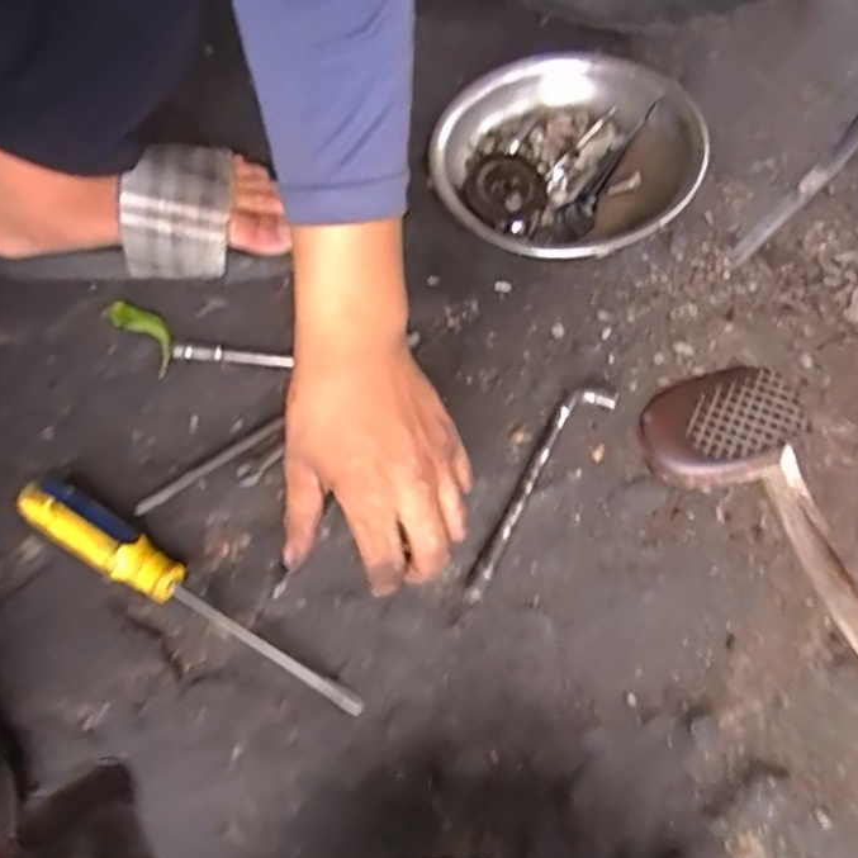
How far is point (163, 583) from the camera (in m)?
0.432
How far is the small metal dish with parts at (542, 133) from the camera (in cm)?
57.7
